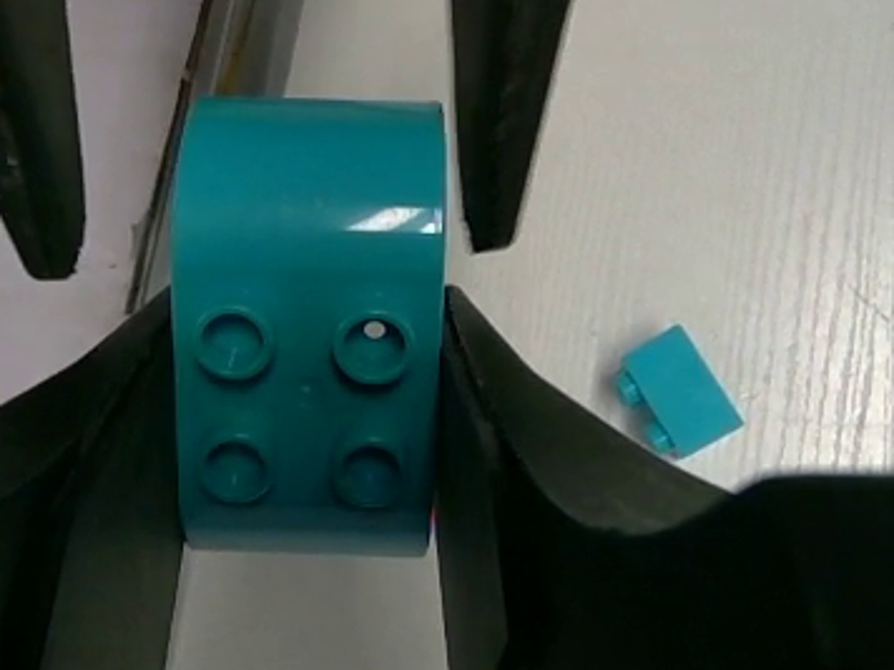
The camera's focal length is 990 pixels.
Would the small teal brick seen at column 676, row 392 be on the right or left hand side of a person facing the camera head-on?
left
Asked to hand over the right-hand one of the two as seen in the picture, which would you give, the small teal brick seen at column 676, row 392 or the teal-blue curved lego seen at column 310, row 335?
the small teal brick
Would the test x > width / 2 evaluate to true for the teal-blue curved lego seen at column 310, row 335?
no
